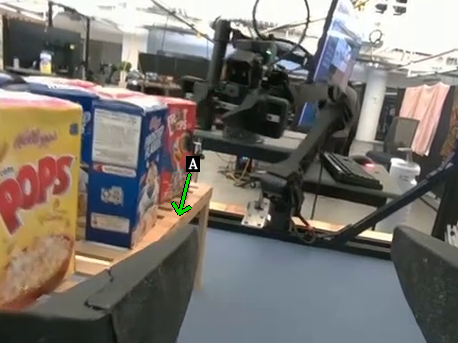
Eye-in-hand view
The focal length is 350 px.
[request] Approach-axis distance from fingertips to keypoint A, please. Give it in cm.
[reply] 25.9 cm or so.
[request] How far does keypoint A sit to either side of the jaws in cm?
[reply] Should be 10.9 cm left.
